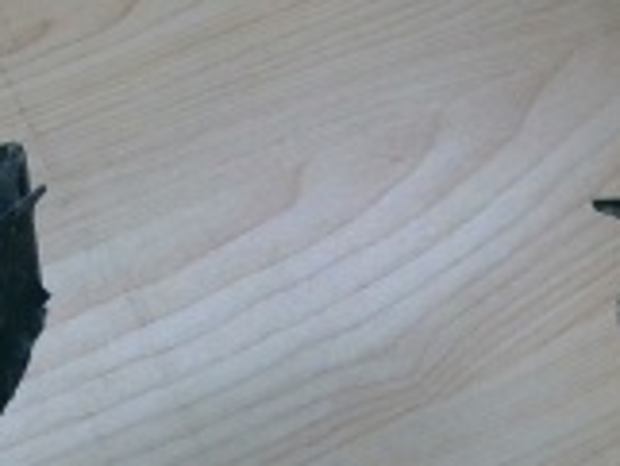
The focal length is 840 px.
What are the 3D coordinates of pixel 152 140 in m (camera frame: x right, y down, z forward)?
(-0.050, -0.029, 0.263)

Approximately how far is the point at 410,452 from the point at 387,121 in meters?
0.11

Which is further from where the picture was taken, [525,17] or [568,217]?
[525,17]

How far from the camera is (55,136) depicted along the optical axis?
26.3 centimetres

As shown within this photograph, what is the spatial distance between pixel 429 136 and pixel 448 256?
4.5 centimetres

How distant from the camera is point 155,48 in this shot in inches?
11.27

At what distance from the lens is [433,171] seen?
26.3cm

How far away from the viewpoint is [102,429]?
0.21 metres

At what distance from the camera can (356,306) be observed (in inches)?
9.27

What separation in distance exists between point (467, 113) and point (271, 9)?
0.08m

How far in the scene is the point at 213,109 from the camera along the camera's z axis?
10.72 inches

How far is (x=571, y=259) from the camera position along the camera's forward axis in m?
0.25

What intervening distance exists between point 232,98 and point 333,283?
76 mm

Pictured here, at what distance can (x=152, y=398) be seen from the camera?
217mm

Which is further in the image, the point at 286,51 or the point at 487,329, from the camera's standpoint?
the point at 286,51

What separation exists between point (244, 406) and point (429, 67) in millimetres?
137

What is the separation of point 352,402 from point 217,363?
0.04 m

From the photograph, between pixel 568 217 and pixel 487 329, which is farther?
pixel 568 217

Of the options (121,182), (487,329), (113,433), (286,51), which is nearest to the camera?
(113,433)

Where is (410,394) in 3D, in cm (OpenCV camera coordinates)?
(2.6, 4.2, 22.2)

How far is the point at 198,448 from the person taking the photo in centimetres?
21.0

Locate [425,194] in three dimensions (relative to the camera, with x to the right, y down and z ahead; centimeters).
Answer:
(3.5, -1.2, 25.8)

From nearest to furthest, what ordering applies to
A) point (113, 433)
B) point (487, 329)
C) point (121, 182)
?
point (113, 433)
point (487, 329)
point (121, 182)
